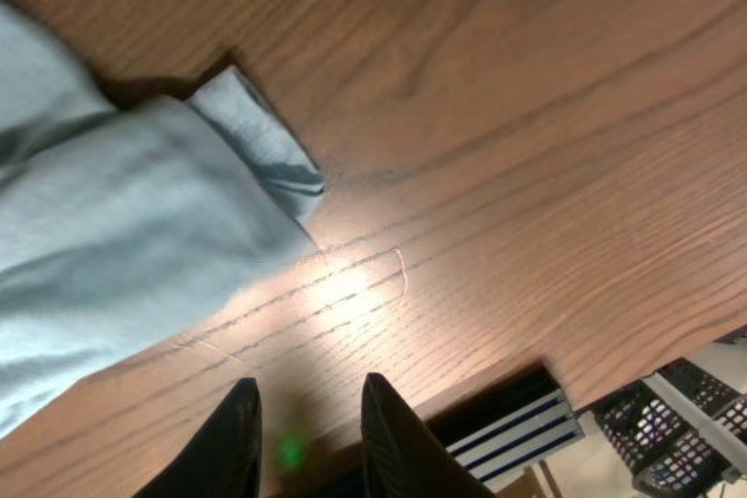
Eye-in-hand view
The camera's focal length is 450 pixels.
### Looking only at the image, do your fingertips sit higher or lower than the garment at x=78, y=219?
lower

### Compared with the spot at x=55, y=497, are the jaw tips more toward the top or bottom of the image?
top

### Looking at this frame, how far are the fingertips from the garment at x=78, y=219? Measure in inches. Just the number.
6.4

